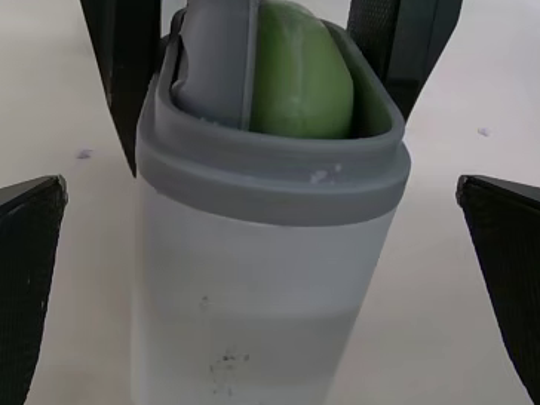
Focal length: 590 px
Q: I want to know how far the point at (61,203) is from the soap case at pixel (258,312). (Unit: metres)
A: 0.037 metres
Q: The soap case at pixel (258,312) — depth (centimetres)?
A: 9.6 centimetres
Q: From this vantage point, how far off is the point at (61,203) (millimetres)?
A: 95 millimetres
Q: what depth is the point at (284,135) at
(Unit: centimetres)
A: 8.7 centimetres
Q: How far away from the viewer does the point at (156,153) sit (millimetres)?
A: 86 millimetres
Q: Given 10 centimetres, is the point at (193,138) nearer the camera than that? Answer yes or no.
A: yes
